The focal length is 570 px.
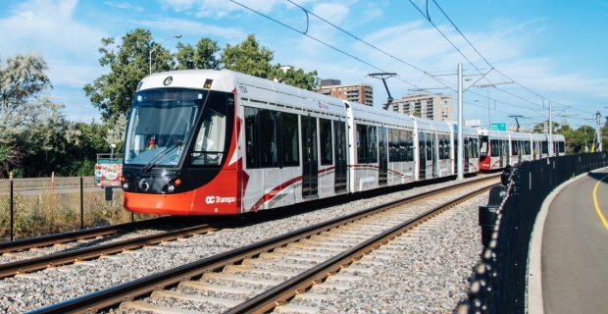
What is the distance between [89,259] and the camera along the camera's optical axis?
8812mm

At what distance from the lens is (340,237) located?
1141 centimetres

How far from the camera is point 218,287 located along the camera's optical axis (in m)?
6.91

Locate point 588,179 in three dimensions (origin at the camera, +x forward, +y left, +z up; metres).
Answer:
(35.84, -17.82, -1.38)

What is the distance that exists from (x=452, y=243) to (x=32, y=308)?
7.29m

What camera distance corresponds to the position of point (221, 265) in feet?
26.2

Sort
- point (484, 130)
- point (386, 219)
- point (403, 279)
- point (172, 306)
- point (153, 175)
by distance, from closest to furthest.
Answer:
point (172, 306)
point (403, 279)
point (153, 175)
point (386, 219)
point (484, 130)

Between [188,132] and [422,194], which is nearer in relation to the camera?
[188,132]

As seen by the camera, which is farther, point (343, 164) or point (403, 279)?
point (343, 164)

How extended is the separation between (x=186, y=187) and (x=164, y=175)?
0.51m

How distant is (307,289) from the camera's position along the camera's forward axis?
23.0 feet

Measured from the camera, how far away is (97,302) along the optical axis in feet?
19.4

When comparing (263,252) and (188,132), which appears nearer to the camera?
(263,252)

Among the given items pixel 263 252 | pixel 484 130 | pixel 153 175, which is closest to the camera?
pixel 263 252

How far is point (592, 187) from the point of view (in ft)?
91.3

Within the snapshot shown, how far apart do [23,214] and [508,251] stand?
12.3 meters

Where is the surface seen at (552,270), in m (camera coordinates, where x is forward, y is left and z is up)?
(8.91, -3.87, -1.76)

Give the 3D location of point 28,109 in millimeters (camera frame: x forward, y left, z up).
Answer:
(42781, 20542, 3552)

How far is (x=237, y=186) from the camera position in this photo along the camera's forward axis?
12195mm

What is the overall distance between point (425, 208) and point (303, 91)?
5065 mm

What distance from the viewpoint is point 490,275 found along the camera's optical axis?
261 centimetres

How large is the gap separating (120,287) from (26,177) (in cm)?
3918

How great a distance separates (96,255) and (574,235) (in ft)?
32.5
